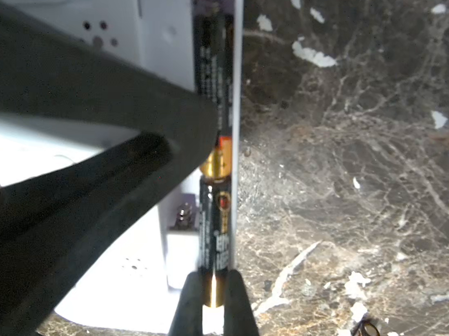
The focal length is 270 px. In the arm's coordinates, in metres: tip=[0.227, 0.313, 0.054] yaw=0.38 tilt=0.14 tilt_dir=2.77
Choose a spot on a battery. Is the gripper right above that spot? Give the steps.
Battery: pixel (216, 228)
Spot straight below the gripper: (219, 201)
Offset right in the picture ≈ 0.002 m
Offset up in the picture ≈ 0.023 m (measured in the arm's xy plane; from this camera angle, the point appears below the landing spot)
Picture right, in the arm's axes = (cos(yaw), sin(yaw)) = (cos(0.38), sin(0.38)) = (0.929, 0.371)
Picture up, in the arm's axes = (-sin(yaw), cos(yaw)) = (-0.371, 0.929)
Move = offset right × picture right + offset up × picture up = 0.002 × (0.929, 0.371) + 0.023 × (-0.371, 0.929) = (-0.007, 0.022) m
New position = tip + move = (0.227, 0.313) + (-0.007, 0.022) = (0.220, 0.335) m
Length of the move = √((-0.007)² + 0.022²) = 0.023 m
Lined up (within 0.02 m)? 0.023 ≥ 0.02, so no
